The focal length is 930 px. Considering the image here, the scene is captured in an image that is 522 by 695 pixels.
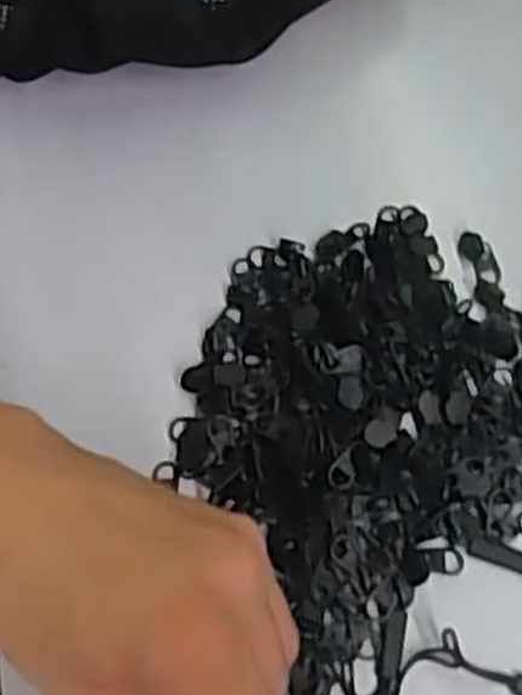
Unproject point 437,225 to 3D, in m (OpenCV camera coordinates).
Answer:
(0.080, -0.055, 0.412)

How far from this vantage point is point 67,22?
0.397m

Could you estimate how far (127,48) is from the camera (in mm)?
405

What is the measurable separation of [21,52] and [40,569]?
9.41 inches

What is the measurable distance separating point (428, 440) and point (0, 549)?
17.8 cm

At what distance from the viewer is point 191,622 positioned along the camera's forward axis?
0.261m

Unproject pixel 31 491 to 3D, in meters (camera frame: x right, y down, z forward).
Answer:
(-0.066, 0.040, 0.284)

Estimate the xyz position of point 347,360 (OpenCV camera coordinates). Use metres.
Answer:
(0.036, 0.004, 0.388)

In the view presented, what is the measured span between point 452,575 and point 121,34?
0.264m

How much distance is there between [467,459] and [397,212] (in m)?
0.113

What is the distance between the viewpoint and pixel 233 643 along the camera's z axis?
0.868 ft

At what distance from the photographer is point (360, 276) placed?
40.6 centimetres

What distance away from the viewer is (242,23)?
399 millimetres

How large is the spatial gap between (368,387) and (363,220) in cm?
8.0

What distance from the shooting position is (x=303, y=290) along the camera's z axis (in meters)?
0.404

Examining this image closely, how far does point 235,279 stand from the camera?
1.352 ft

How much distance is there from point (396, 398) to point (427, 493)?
3.9cm

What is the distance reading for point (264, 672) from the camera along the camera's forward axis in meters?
0.275
